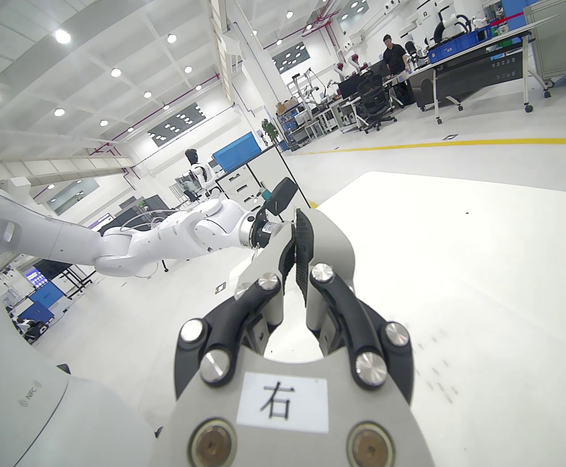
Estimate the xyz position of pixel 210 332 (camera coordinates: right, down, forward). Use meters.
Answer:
(-0.026, 0.038, 0.070)

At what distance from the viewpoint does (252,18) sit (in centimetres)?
427.2

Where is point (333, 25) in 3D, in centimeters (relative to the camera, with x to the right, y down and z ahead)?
(130.7, -557.5, 574.3)

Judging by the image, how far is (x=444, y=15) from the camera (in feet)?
8.705

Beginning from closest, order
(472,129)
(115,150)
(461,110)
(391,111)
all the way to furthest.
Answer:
(472,129) < (461,110) < (391,111) < (115,150)

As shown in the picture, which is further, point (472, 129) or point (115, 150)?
point (115, 150)

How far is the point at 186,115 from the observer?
582.6 cm

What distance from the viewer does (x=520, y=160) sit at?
138.9 cm

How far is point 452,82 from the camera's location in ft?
8.071

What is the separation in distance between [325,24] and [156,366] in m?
8.235

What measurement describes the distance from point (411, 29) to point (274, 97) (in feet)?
9.084

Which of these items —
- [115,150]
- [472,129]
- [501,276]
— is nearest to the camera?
[501,276]

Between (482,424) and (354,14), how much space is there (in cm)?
777.1

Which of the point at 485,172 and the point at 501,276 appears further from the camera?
the point at 485,172

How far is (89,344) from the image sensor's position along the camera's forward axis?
8.741ft

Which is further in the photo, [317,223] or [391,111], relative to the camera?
[391,111]

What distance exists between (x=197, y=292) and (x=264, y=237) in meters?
2.433

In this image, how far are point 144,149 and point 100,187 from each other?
156.2 centimetres

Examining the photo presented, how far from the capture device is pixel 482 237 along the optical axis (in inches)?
11.84

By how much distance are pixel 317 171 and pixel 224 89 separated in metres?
4.107

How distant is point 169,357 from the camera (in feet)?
5.773

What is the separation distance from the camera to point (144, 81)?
423.7cm

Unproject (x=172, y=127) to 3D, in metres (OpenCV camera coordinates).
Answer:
(-3.248, -2.680, 5.808)
